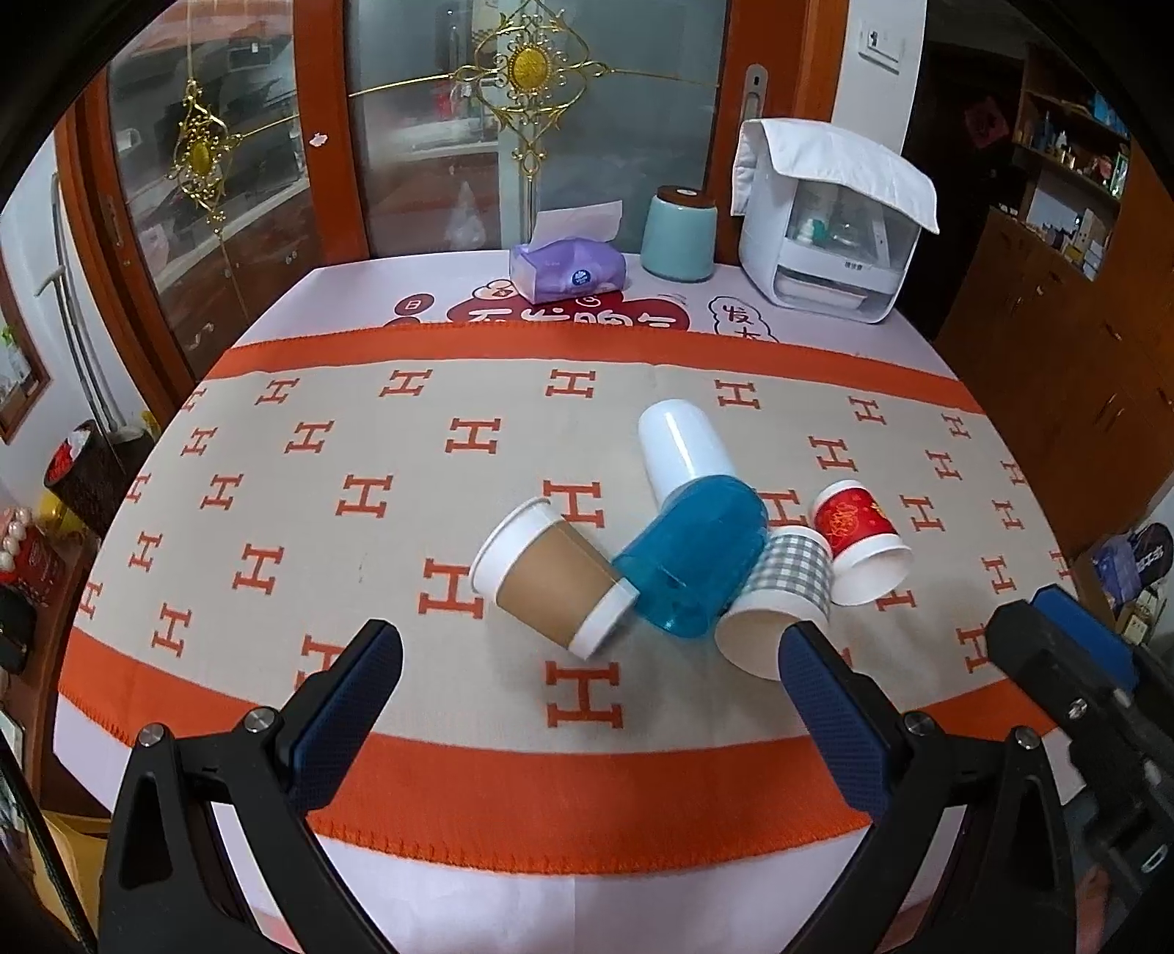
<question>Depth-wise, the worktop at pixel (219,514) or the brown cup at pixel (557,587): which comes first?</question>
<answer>The brown cup</answer>
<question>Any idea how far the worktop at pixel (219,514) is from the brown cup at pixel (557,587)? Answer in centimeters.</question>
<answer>Approx. 34.0 cm</answer>
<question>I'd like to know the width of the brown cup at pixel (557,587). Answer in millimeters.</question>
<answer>Approx. 63 mm</answer>
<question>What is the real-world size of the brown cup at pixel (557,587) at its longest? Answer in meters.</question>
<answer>Approx. 0.088 m</answer>
